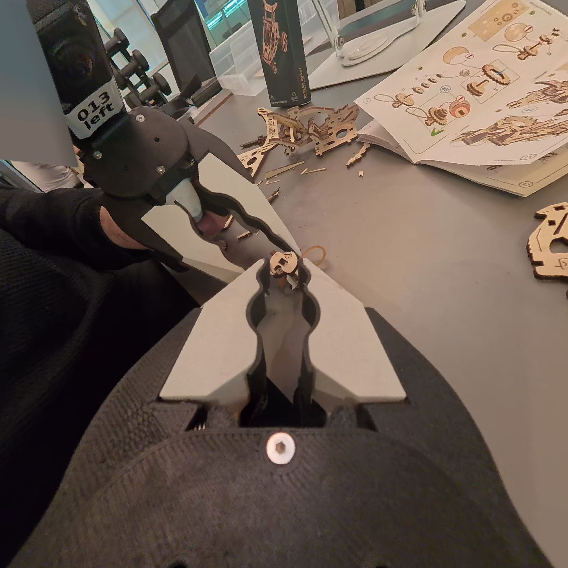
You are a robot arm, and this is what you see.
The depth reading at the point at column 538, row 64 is 194 mm.
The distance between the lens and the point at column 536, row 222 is 134 mm.
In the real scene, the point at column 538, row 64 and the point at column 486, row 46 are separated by 44 mm, point to point.
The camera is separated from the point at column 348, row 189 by 226 mm.
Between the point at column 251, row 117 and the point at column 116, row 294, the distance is 453 mm.
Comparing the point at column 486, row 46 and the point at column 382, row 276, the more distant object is the point at column 486, row 46.
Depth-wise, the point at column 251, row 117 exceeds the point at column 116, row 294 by 256 mm.
